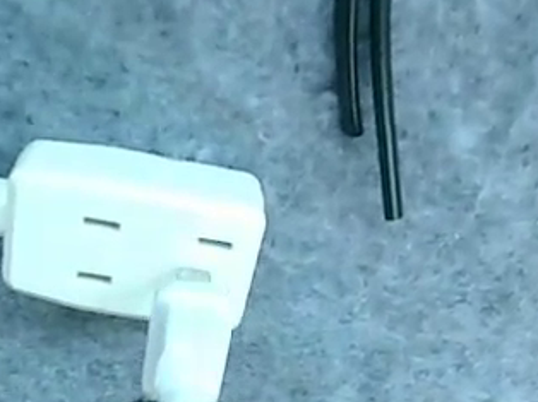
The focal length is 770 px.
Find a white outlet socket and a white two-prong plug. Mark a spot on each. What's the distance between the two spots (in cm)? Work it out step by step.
White outlet socket: at (120, 224), depth ≈ 15.0 cm
White two-prong plug: at (185, 358), depth ≈ 13.7 cm
Gap in the image plane ≈ 2.8 cm
Depth gap = 15.0 - 13.7 = 1.3 cm
Straight-line distance = √(gap in the image plane² + depth gap²) = √(2.8² + 1.3²) = 3.1 cm
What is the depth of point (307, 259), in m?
0.174
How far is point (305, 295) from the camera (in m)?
0.178
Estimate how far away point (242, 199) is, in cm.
15.0
